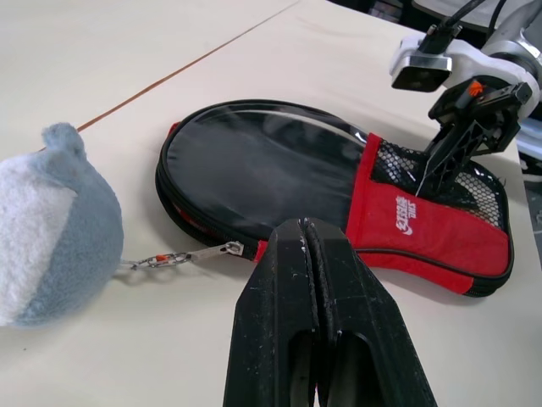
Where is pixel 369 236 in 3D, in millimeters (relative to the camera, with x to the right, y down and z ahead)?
(64, 20, 214)

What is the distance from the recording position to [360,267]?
70 millimetres

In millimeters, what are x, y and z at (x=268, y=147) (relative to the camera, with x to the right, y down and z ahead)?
(-2, -45, 262)

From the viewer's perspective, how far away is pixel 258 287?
70 mm

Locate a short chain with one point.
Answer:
(183, 256)

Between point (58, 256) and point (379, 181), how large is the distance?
0.213 meters

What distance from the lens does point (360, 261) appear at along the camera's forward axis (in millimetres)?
72

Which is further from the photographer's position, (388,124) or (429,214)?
(388,124)

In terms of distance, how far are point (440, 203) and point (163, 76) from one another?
280mm

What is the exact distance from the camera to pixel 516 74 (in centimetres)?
24.3

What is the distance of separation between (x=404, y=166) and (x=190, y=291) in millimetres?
188

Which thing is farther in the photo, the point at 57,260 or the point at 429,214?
the point at 429,214

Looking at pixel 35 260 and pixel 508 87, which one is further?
pixel 508 87

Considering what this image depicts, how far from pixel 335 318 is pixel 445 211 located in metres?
0.219

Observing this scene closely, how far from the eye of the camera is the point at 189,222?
20.3 cm

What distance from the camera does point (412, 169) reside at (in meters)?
0.263

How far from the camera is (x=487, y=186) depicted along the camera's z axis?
0.279 metres

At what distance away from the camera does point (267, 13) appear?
52.7cm
